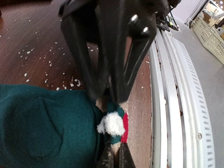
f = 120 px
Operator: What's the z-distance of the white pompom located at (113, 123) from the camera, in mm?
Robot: approx. 85 millimeters
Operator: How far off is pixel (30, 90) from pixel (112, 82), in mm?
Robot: approx. 87 millimeters
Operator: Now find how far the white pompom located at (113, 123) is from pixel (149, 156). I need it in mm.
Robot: approx. 68 millimeters
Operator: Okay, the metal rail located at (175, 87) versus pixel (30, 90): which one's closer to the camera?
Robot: pixel (30, 90)
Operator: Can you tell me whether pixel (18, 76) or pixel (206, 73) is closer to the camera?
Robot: pixel (18, 76)
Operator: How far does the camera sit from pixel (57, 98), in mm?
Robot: approx. 107 millimeters
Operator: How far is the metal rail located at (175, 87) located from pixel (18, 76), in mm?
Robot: approx. 230 millimeters
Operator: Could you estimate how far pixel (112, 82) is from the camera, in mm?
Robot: approx. 85 millimeters
